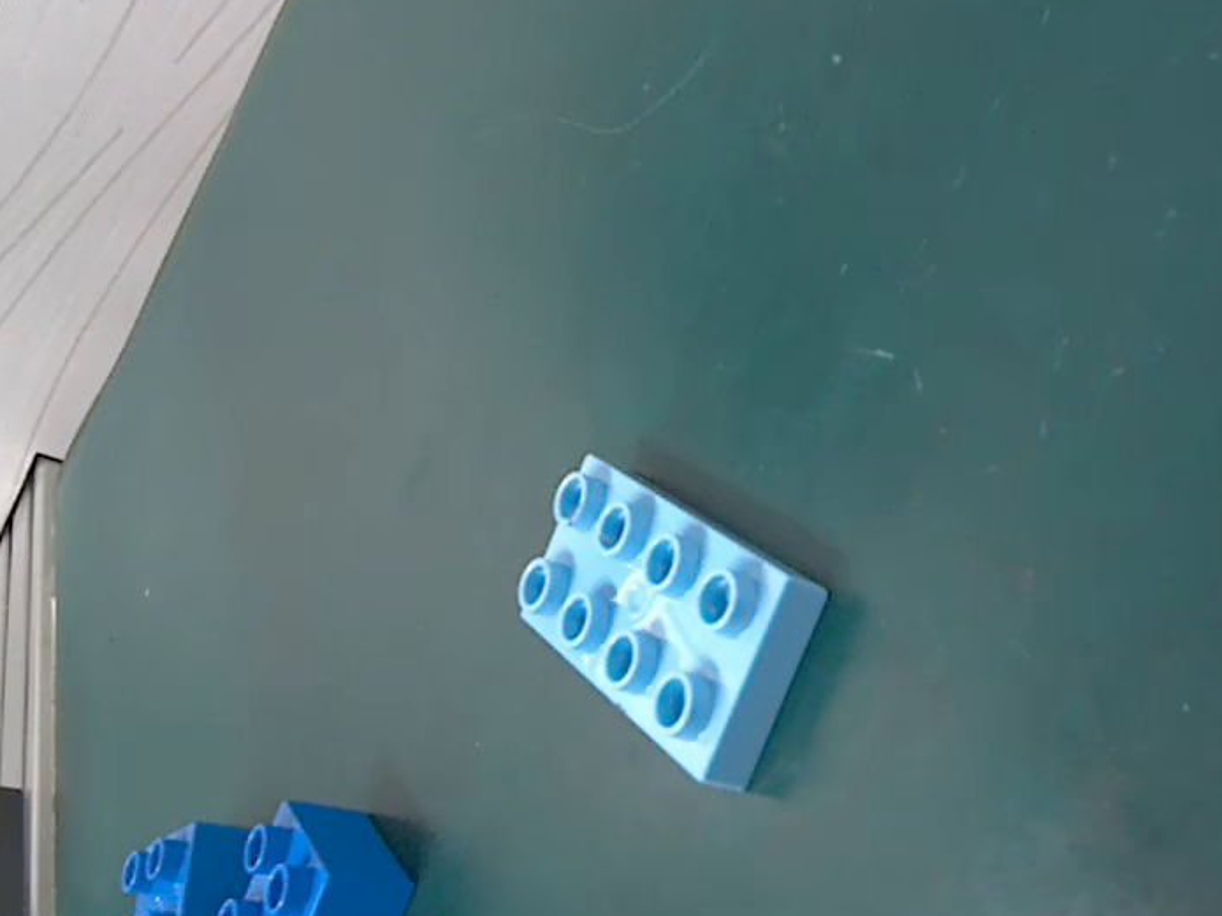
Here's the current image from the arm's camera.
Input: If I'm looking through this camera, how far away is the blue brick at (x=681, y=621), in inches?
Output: approx. 7.4 in
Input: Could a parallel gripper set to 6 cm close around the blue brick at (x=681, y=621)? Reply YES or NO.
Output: YES
